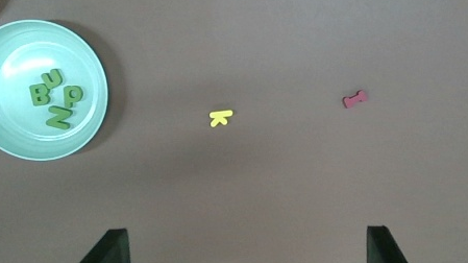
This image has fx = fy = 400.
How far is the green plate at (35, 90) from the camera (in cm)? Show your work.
Real span ≈ 19.8 cm
Edges: (35, 20), (35, 160)
Span in the image = 160 - 20 = 140 px
Depth = focal length * real span / span in the image = 400 * 19.8 / 140 = 56.6 cm
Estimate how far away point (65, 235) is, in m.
0.615
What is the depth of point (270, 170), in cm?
61.1
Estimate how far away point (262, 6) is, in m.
0.577
